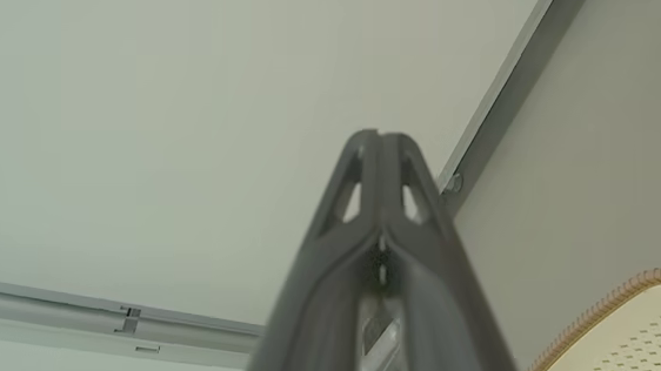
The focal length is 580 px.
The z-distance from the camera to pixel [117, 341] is 95.7cm.
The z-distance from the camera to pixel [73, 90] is 80.0cm.
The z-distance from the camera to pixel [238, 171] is 90.9cm.
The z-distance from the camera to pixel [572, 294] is 71.9cm.
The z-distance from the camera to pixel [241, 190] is 93.0cm.
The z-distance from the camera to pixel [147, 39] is 76.2cm.
